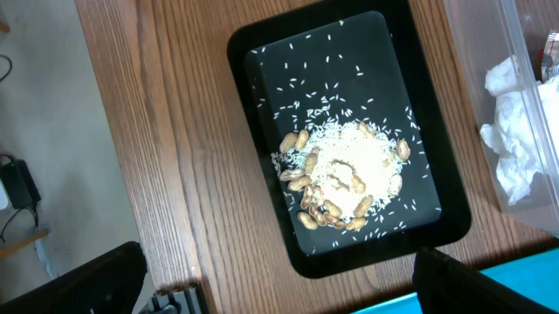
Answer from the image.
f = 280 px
100 mm forward along the gripper axis — would that still leave it short of the black tray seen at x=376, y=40?
A. Yes B. No

A.

Does the hand have to go higher or lower in its camera image to point at the black tray?
A. down B. up

B.

Identify whether the black tray is left or right of the gripper in the image.
A. right B. left

A.

